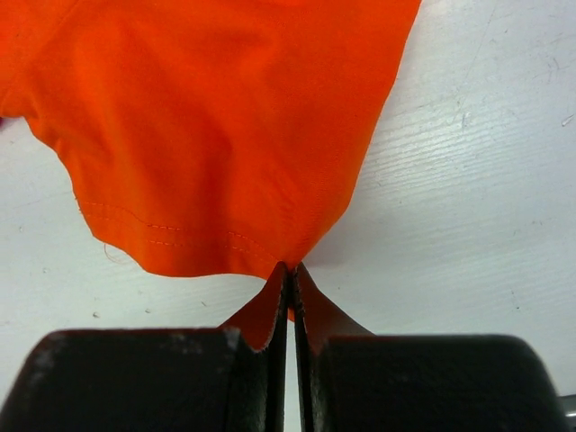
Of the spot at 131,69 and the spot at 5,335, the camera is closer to the spot at 131,69.
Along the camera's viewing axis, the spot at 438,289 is 17.1cm out.
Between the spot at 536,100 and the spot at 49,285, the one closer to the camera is the spot at 536,100.
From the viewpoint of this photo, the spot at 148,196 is 15.0cm away.
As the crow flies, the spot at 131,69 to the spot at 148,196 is 5.1cm.
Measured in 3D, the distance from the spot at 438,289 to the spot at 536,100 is 9.1cm.
